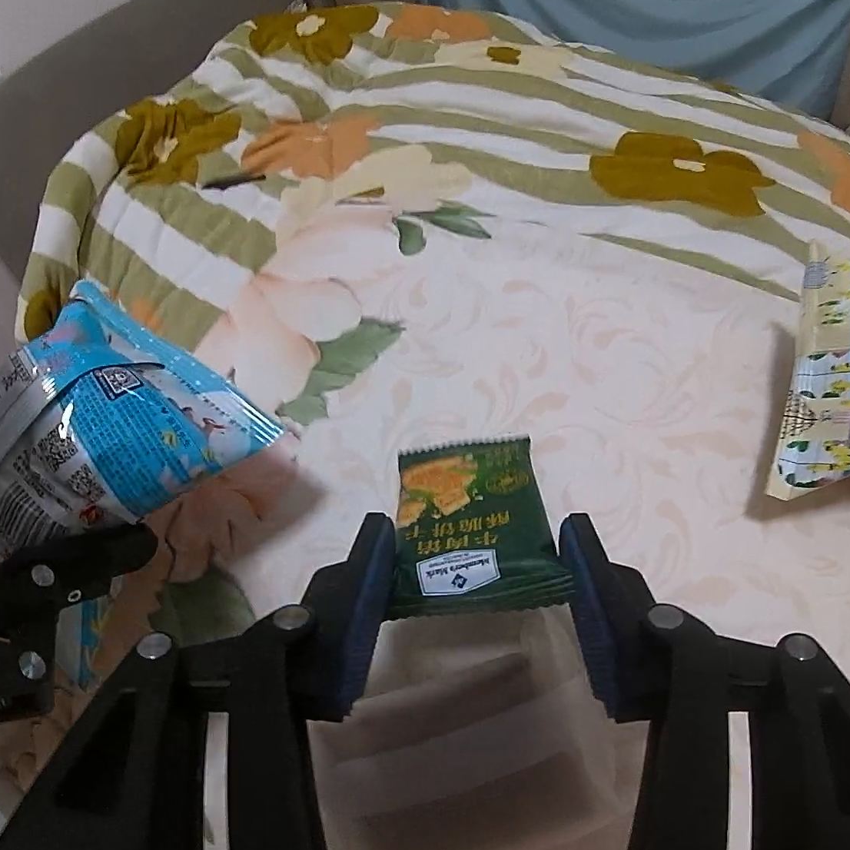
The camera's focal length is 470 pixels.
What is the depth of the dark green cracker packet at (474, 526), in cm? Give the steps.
Physical span ≈ 3.3 cm
Endpoints: (397, 532), (547, 521)
Span in pixels = sqrt((547 - 397)^2 + (532 - 521)^2) = 150 px
Depth = focal length * physical span / span in pixels = 470 * 3.3 / 150 = 10.3 cm
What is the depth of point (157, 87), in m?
0.691
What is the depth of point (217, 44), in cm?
68.1
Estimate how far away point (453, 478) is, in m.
0.110
